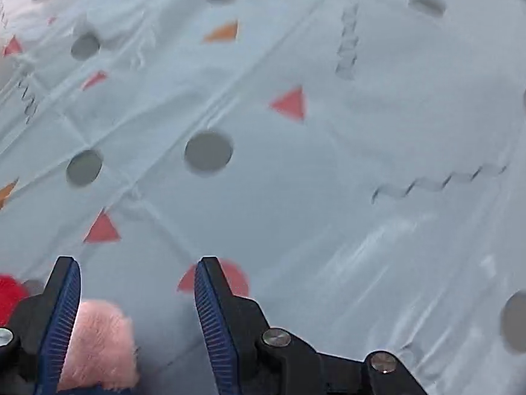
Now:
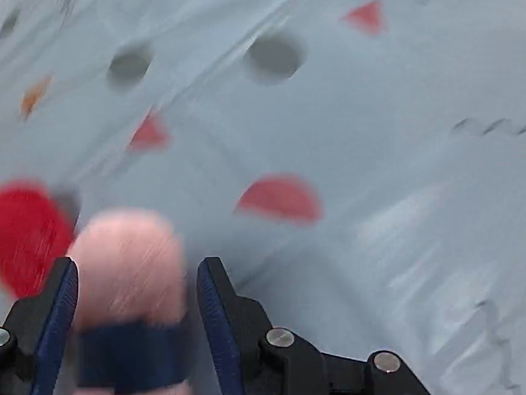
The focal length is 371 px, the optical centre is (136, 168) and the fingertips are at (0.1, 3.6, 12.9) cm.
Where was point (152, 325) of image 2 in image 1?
[109, 388]
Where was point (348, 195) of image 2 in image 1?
[276, 269]
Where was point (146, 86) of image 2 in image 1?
[100, 184]
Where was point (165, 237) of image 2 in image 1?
[117, 316]
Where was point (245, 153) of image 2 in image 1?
[186, 239]
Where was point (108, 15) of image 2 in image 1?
[66, 117]
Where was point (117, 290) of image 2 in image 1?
[79, 360]
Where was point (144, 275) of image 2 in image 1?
[101, 347]
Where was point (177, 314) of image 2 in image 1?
[131, 379]
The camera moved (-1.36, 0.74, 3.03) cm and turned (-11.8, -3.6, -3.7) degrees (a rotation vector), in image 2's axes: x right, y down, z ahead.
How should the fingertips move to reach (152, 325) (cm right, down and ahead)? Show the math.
Same point in image 1: (109, 388)
Lens distortion: too large to triangulate
Depth: about 13.1 cm
Right of the camera: about 0.6 cm
Down from the camera: about 5.9 cm
Offset = (right, down, depth) - fingertips = (0.6, 5.9, 13.1) - (0.1, 3.6, 12.9) = (0.5, 2.3, 0.2) cm
Would closing now pinch that exact spot? no
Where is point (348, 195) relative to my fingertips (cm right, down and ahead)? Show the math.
Same point in image 1: (276, 269)
Lens distortion: too large to triangulate
Depth: about 14.1 cm
Right of the camera: about 9.1 cm
Down from the camera: about 1.2 cm
Offset = (right, down, depth) - fingertips = (9.1, 1.2, 14.1) - (0.1, 3.6, 12.9) = (9.0, -2.4, 1.2) cm
Would closing now pinch that exact spot? no
